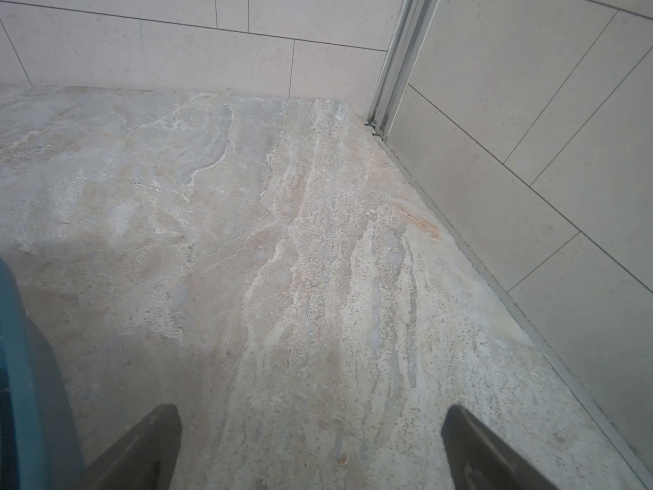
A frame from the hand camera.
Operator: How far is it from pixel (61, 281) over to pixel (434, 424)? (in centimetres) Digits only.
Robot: 25.0
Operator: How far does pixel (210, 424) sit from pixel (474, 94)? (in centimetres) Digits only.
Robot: 40.7
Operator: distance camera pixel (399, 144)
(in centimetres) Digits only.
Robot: 47.3
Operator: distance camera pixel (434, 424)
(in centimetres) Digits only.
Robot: 16.4
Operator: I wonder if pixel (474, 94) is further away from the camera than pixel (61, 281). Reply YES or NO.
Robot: YES.
